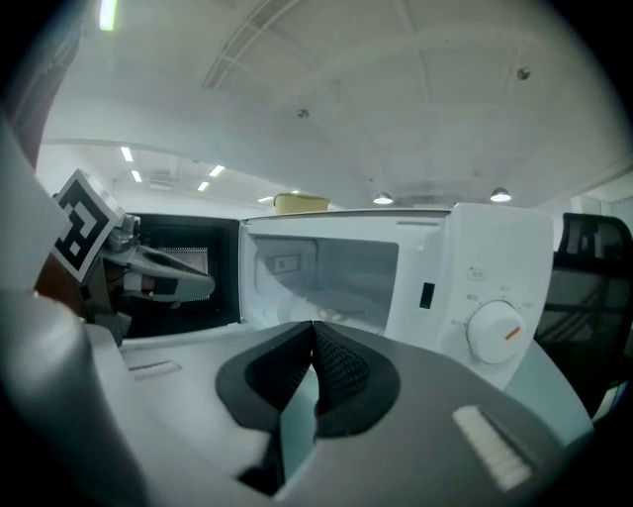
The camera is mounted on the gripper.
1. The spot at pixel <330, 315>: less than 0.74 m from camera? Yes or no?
yes
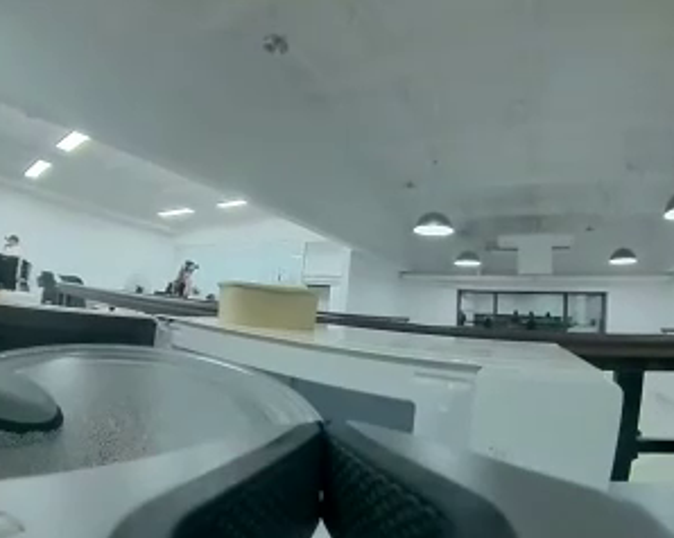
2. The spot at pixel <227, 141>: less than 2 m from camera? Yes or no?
no
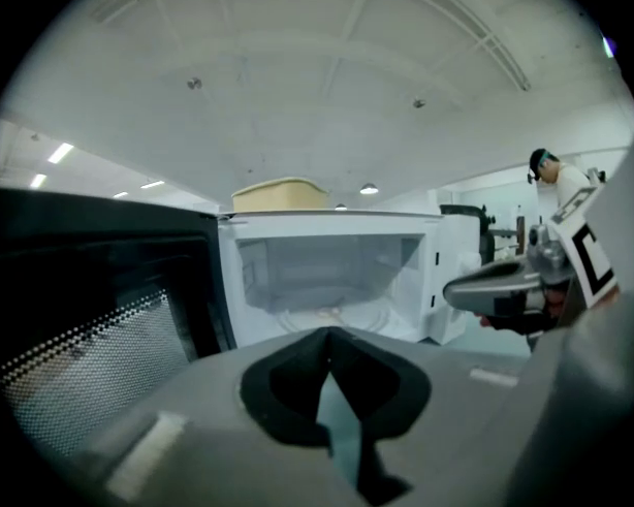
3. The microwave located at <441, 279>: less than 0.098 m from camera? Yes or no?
no
